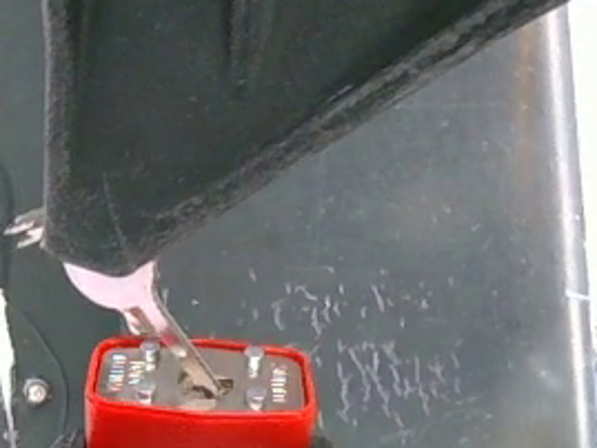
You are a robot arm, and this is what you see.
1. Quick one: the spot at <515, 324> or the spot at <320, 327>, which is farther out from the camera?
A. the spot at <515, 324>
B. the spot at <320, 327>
A
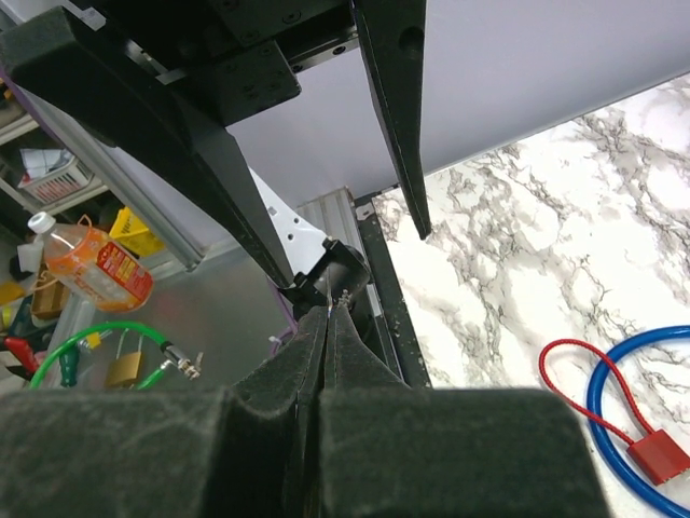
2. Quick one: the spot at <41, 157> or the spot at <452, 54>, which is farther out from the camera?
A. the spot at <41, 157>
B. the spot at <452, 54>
A
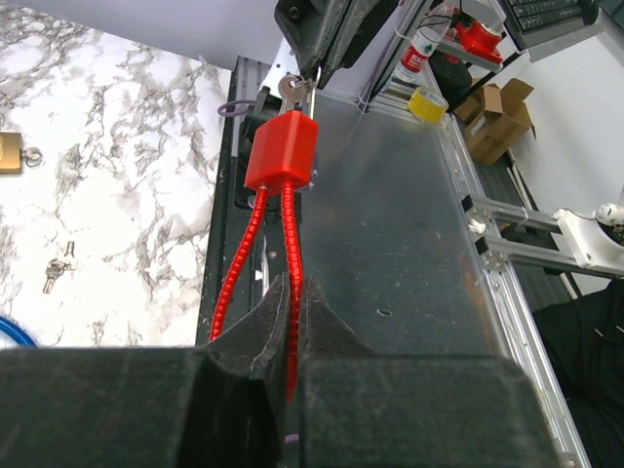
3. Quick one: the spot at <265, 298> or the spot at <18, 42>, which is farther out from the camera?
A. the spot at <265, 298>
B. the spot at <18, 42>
B
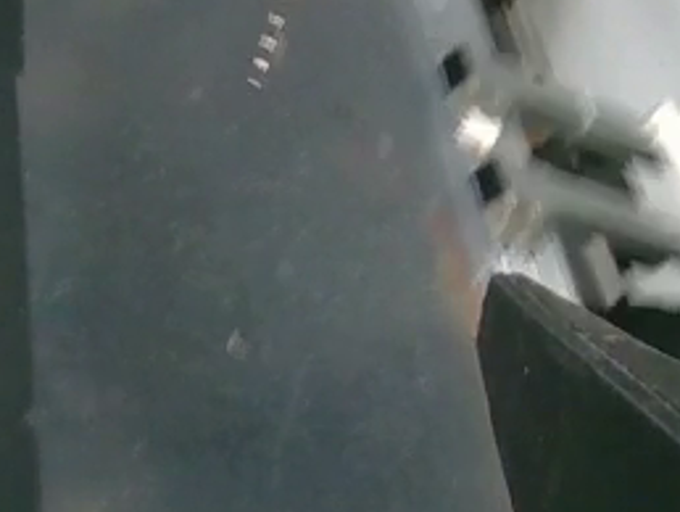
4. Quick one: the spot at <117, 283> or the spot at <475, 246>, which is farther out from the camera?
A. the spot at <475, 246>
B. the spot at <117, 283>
A
